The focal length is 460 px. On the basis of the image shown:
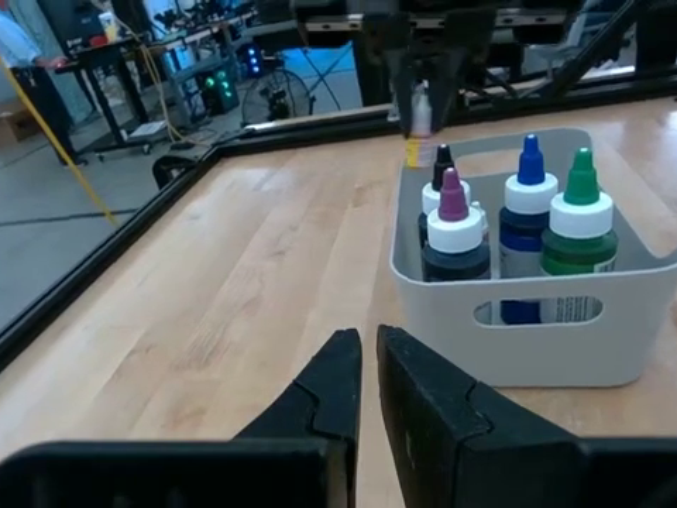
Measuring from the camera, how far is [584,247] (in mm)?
221

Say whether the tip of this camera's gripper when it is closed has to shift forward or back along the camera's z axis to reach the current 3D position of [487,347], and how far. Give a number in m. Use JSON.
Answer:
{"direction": "forward", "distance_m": 0.134}

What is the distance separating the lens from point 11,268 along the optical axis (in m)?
2.430

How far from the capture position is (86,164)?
397.8 cm

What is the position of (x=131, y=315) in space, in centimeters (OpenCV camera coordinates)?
(-18.5, 5.5, 40.0)

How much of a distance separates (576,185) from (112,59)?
4.108m

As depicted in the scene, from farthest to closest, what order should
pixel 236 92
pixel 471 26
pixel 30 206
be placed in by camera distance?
pixel 236 92 → pixel 30 206 → pixel 471 26

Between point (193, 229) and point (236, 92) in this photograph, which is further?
point (236, 92)

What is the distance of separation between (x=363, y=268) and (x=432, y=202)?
0.145 metres

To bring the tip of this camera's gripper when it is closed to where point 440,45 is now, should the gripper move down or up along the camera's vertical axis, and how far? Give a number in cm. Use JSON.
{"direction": "up", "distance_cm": 15.2}

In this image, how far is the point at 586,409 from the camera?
0.244 metres

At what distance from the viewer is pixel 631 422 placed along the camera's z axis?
234 mm

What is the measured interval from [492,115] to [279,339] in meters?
0.475

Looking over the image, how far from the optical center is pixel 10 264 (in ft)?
8.106

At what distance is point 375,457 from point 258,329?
146 mm

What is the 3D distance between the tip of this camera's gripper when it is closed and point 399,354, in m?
0.023

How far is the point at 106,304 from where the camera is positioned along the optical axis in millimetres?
425

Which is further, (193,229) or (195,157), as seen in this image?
(195,157)

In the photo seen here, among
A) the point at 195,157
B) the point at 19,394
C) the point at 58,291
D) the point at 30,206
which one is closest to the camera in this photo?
the point at 19,394

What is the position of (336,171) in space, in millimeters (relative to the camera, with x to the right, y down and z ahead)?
(-3, -107, 598)

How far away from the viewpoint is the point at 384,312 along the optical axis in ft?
1.119

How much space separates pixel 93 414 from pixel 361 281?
22.0 centimetres

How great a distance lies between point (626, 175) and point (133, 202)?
9.767 ft

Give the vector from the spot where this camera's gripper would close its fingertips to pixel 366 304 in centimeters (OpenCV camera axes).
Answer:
(1.5, 1.8, 24.4)

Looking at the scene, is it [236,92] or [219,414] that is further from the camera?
[236,92]

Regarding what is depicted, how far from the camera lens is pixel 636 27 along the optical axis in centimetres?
63.7

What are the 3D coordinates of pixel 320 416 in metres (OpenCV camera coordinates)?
(-0.003, 0.023, 0.063)
